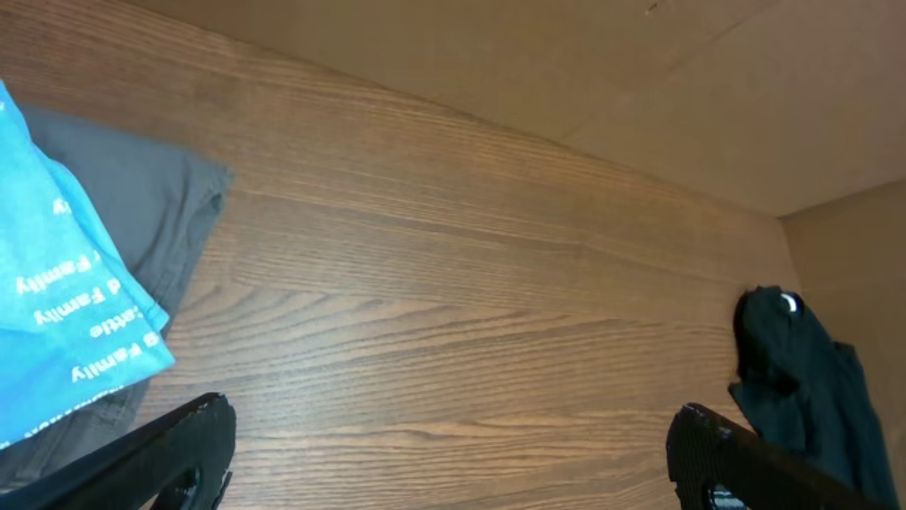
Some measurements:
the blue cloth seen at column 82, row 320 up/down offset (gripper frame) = 81mm down
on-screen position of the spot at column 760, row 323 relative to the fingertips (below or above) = above
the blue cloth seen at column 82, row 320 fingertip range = 281mm
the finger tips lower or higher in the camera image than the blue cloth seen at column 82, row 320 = lower
